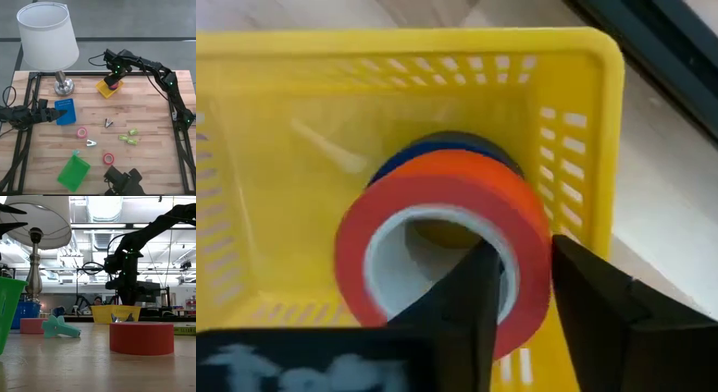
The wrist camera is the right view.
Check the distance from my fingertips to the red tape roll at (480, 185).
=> 3.3 centimeters
